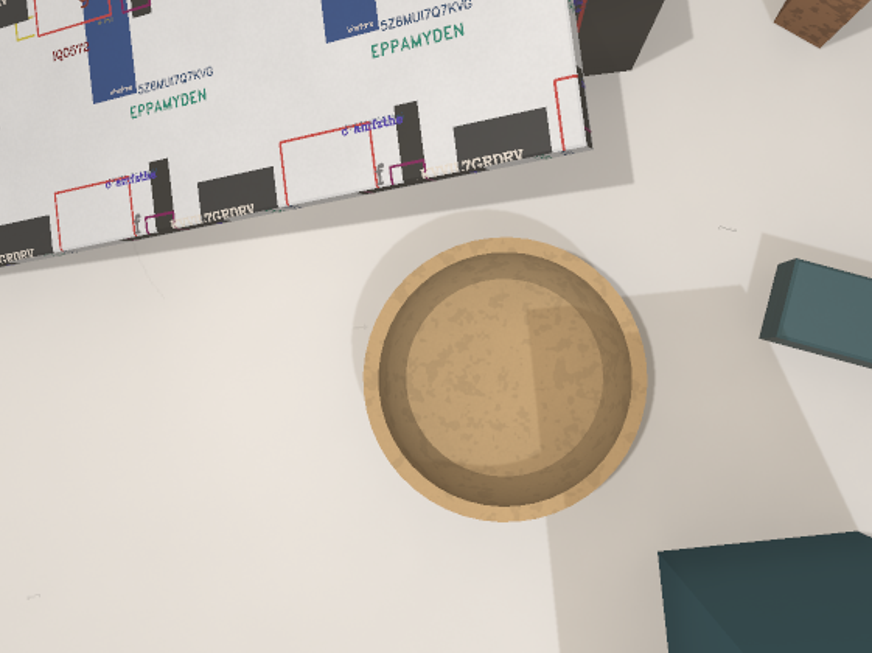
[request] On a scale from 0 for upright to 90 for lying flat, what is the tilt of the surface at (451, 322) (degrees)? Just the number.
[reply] 90
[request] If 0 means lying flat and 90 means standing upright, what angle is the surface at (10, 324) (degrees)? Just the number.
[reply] 0
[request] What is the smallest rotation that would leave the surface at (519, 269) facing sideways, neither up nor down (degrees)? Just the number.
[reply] 22
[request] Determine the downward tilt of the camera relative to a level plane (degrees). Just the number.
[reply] 86
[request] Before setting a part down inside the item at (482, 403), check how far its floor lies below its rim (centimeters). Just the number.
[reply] 1.8
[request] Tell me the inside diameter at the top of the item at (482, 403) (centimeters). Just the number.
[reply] 6.2
